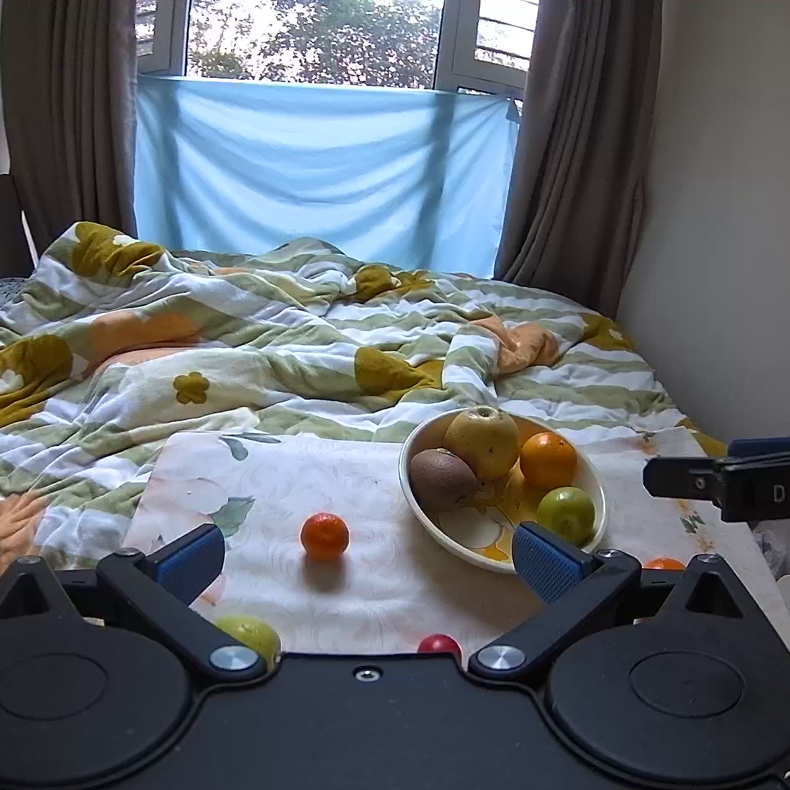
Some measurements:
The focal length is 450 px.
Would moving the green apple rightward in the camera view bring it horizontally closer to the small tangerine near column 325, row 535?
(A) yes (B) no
B
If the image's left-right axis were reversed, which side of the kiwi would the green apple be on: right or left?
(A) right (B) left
B
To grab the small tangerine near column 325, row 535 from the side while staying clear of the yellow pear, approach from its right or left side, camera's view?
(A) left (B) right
A
